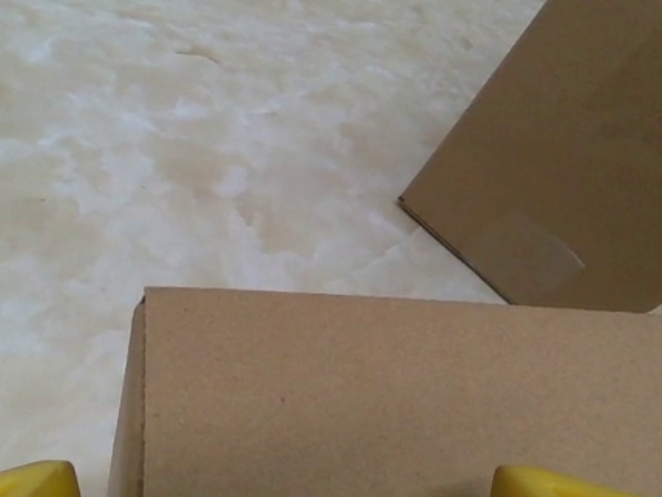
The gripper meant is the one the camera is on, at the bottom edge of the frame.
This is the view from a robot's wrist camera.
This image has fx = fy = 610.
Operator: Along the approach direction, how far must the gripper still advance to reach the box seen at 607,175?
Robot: 19.1 cm
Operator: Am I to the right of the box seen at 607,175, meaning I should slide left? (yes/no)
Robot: No
